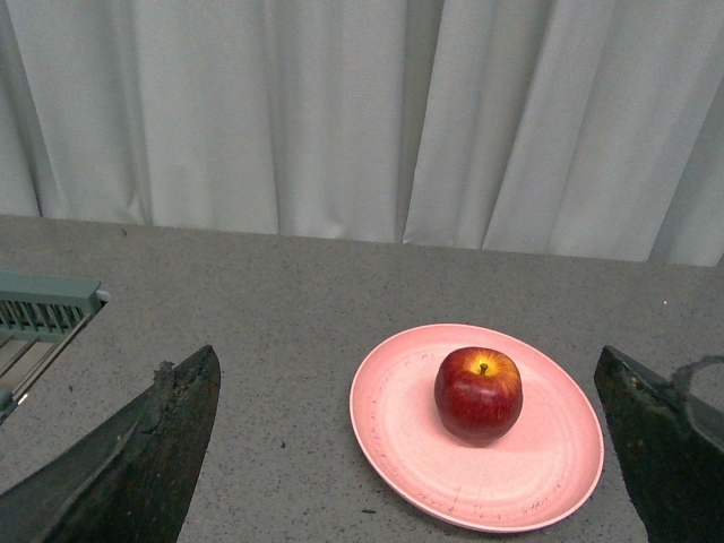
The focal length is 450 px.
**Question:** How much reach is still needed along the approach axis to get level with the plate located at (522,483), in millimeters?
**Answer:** 162 mm

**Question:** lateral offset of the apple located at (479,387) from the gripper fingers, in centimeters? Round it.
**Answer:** 9 cm right

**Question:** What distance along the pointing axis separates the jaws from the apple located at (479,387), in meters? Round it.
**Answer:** 0.20 m

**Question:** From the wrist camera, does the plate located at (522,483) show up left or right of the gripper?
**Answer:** right

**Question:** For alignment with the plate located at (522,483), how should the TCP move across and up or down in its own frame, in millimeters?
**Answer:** 126 mm right, 272 mm down

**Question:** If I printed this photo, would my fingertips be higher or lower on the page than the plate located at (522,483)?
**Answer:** higher

